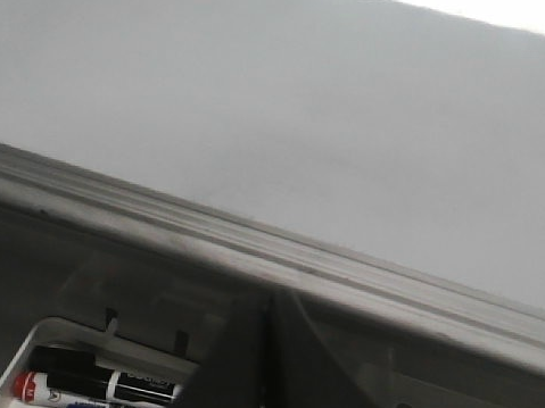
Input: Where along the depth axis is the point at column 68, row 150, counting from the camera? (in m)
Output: Along the camera's viewing axis, the point at column 68, row 150 is 0.204 m out.
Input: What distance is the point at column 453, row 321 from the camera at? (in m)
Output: The point at column 453, row 321 lies at roughly 0.190 m from the camera.
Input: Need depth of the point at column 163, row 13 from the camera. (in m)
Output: The camera is separated from the point at column 163, row 13 by 0.203 m.
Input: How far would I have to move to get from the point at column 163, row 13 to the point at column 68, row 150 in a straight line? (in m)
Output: From the point at column 163, row 13 to the point at column 68, row 150 it is 0.061 m.
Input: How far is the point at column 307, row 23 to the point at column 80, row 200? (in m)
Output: As the crow flies, the point at column 307, row 23 to the point at column 80, row 200 is 0.102 m.
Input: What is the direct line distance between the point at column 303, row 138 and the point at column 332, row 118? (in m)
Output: Going straight from the point at column 303, row 138 to the point at column 332, row 118 covers 0.013 m.
